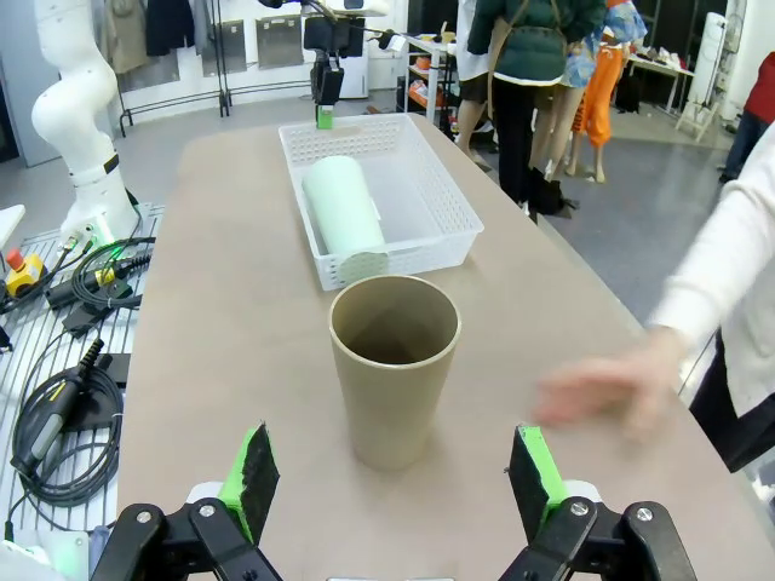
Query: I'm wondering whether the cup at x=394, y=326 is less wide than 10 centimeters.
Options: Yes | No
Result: Yes
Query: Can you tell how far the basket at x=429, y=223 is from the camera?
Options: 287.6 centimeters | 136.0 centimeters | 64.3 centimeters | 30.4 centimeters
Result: 64.3 centimeters
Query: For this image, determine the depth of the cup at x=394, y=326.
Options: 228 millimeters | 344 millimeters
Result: 344 millimeters
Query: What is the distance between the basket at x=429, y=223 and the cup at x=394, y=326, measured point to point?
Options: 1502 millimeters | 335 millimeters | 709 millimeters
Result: 335 millimeters
